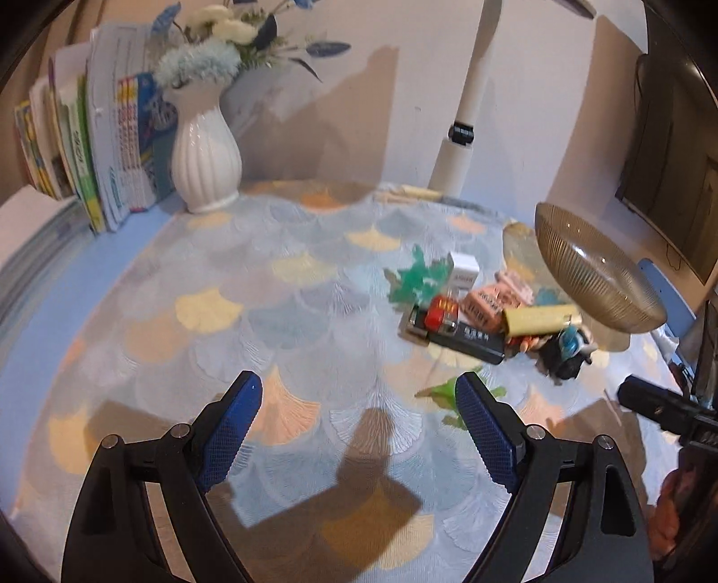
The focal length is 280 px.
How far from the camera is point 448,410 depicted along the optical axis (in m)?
0.16

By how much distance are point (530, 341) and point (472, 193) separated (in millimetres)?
336

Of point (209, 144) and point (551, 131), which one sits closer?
point (209, 144)

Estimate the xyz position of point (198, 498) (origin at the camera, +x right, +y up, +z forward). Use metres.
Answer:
(-0.036, -0.045, 0.043)

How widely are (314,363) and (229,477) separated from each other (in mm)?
88

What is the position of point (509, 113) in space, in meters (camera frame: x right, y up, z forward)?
(0.253, 0.308, 0.327)

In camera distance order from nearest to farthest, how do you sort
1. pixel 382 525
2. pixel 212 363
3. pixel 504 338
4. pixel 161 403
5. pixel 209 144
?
pixel 382 525
pixel 161 403
pixel 212 363
pixel 504 338
pixel 209 144

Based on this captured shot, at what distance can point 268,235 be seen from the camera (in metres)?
0.26

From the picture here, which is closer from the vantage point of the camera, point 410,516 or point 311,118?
point 410,516

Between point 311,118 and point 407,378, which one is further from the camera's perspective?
point 311,118

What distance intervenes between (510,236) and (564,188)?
0.778 ft

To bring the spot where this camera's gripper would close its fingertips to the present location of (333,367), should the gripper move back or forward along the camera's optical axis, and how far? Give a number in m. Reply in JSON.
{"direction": "forward", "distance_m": 0.039}

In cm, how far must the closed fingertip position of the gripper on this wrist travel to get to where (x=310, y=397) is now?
4.0

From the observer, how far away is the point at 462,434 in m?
0.15

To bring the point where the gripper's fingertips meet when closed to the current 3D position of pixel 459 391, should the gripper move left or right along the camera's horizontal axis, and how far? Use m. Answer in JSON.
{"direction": "right", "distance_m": 0.044}

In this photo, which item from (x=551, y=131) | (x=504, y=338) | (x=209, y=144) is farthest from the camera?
(x=551, y=131)

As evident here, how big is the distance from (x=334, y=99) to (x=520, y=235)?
35.3 cm

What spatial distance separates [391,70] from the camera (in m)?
0.30

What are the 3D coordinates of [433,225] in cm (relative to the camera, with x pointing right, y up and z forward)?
(9.1, 8.8, 30.8)

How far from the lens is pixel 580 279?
0.22 meters

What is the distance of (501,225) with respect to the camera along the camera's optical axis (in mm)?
362

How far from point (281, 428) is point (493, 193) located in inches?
19.25

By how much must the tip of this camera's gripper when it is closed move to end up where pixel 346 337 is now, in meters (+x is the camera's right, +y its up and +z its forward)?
(-0.006, 0.009, 0.058)

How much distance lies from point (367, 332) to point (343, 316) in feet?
0.07

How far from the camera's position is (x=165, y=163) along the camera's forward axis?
1.013ft

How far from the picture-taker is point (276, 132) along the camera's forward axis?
1.217ft

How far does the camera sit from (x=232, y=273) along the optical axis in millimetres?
215
